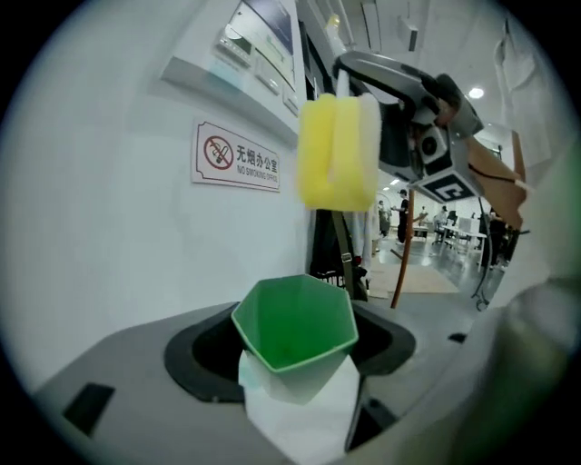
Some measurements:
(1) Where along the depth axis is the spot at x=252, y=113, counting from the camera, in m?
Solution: 0.251 m
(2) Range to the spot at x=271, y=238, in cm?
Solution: 37.6 cm
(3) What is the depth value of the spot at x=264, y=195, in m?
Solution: 0.340 m
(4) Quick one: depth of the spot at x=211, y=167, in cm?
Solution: 20.4 cm
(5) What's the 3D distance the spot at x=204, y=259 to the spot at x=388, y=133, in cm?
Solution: 31.1 cm
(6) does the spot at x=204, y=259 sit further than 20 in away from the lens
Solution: no
